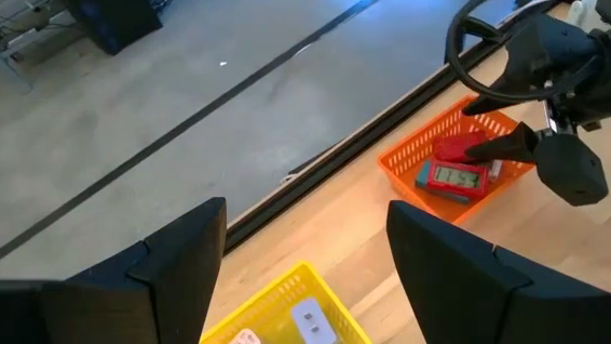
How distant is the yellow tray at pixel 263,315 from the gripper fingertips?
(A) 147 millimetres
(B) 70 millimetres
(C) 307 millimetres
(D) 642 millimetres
C
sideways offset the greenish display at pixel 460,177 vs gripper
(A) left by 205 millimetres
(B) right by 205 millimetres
B
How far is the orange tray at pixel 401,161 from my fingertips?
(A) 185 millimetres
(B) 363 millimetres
B
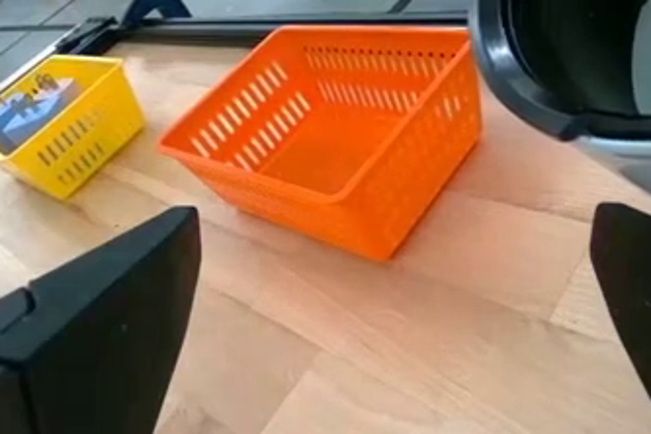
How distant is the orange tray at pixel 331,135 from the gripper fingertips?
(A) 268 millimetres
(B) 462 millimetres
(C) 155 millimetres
A
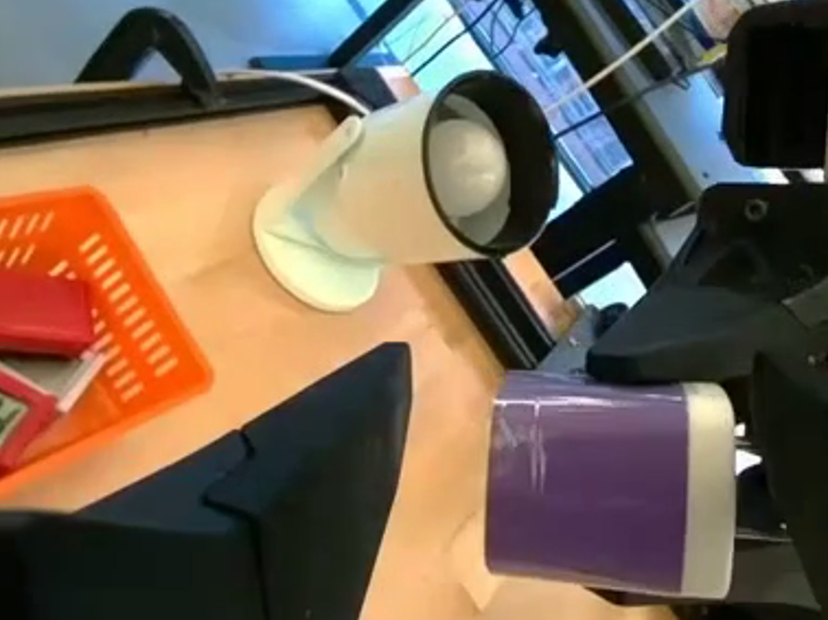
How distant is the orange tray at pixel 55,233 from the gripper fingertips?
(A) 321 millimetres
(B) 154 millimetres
A
